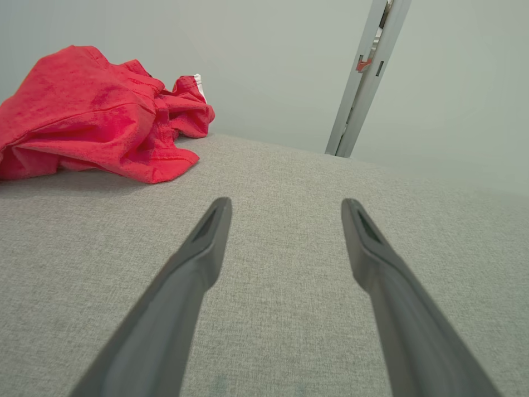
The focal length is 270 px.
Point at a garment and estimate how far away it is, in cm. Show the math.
Location: (91, 116)
Edge pixels: (61, 50), (70, 169)
Span in pixels = sqrt((70 - 61)^2 + (169 - 50)^2) = 119 px
True span: about 11.1 cm
Distance = focal length * true span / span in pixels = 270 * 11.1 / 119 = 25.2 cm
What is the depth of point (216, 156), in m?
0.365
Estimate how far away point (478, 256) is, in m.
0.294
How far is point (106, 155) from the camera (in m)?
0.241
